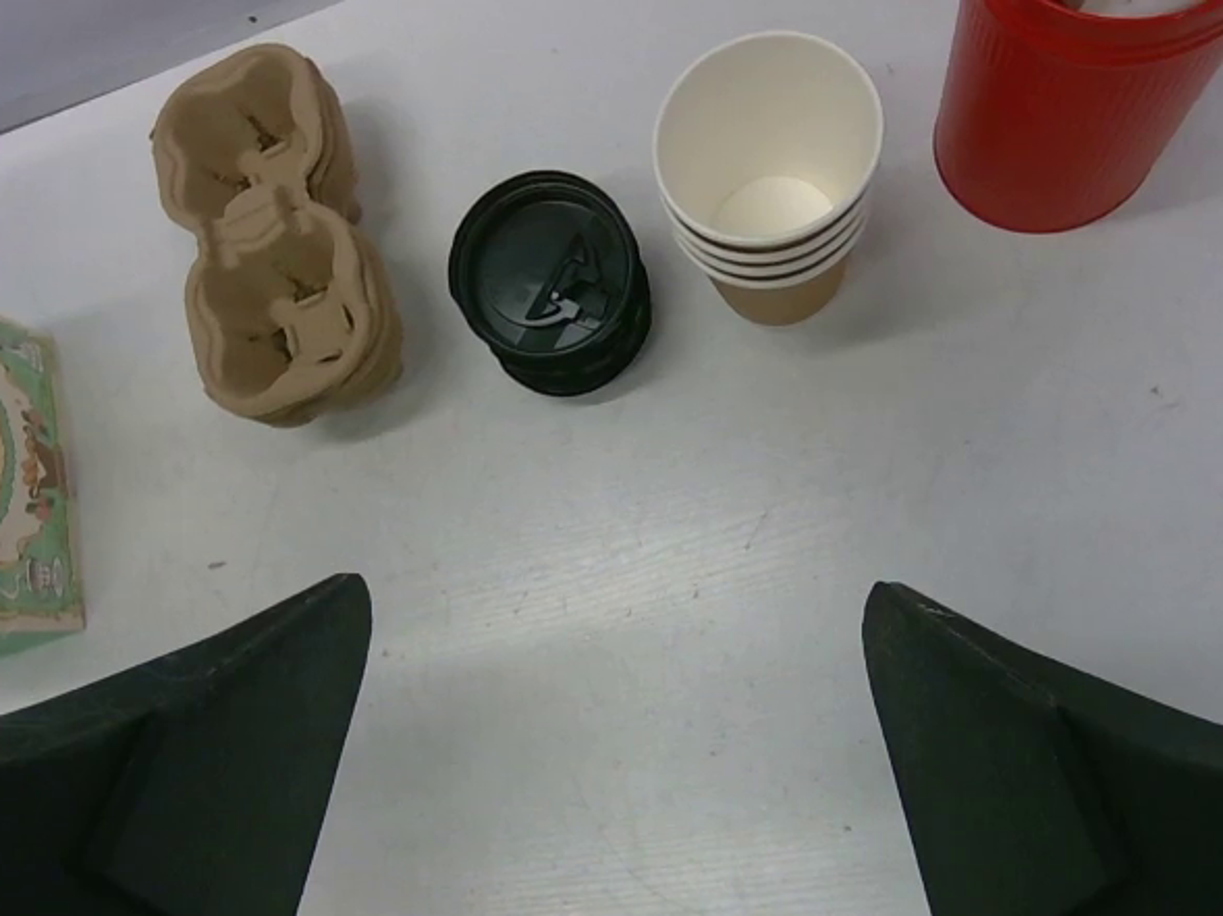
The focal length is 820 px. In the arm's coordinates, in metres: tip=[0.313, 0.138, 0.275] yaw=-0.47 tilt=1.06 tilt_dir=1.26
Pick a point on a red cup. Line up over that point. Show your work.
Red cup: pixel (1064, 102)
Where the gripper would land: (762, 622)
Offset right in the picture ~ 0.129 m
Offset up in the picture ~ 0.196 m
Picture right, in the arm's axes = (cos(yaw), sin(yaw)) = (cos(-0.47), sin(-0.47)) = (0.892, -0.453)
Picture up, in the arm's axes = (-sin(yaw), cos(yaw)) = (0.453, 0.892)
Move = offset right * picture right + offset up * picture up = 0.129 * (0.892, -0.453) + 0.196 * (0.453, 0.892) = (0.204, 0.116) m
New position = tip + move = (0.313, 0.138) + (0.204, 0.116) = (0.517, 0.254) m
Distance to move = sqrt(0.204**2 + 0.116**2) = 0.235 m
Lined up to begin with (within 0.02 m)? 0.235 >= 0.02, so no
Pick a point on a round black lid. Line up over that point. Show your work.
Round black lid: pixel (547, 285)
Where the gripper would land: (762, 622)
Offset right in the picture ~ -0.096 m
Offset up in the picture ~ 0.162 m
Picture right, in the arm's axes = (cos(yaw), sin(yaw)) = (cos(-0.47), sin(-0.47)) = (0.892, -0.453)
Picture up, in the arm's axes = (-sin(yaw), cos(yaw)) = (0.453, 0.892)
Move = offset right * picture right + offset up * picture up = -0.096 * (0.892, -0.453) + 0.162 * (0.453, 0.892) = (-0.012, 0.188) m
New position = tip + move = (0.313, 0.138) + (-0.012, 0.188) = (0.301, 0.326) m
Distance to move = sqrt((-0.012)**2 + 0.188**2) = 0.188 m
Lined up to begin with (within 0.02 m)? 0.188 >= 0.02, so no
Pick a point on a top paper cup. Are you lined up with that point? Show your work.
Top paper cup: pixel (769, 129)
Where the gripper would land: (762, 622)
Offset right in the picture ~ 0.016 m
Offset up in the picture ~ 0.212 m
Picture right, in the arm's axes = (cos(yaw), sin(yaw)) = (cos(-0.47), sin(-0.47)) = (0.892, -0.453)
Picture up, in the arm's axes = (-sin(yaw), cos(yaw)) = (0.453, 0.892)
Move = offset right * picture right + offset up * picture up = 0.016 * (0.892, -0.453) + 0.212 * (0.453, 0.892) = (0.110, 0.182) m
New position = tip + move = (0.313, 0.138) + (0.110, 0.182) = (0.423, 0.320) m
Distance to move = sqrt(0.110**2 + 0.182**2) = 0.213 m
Lined up (within 0.02 m)? 0.213 >= 0.02, so no
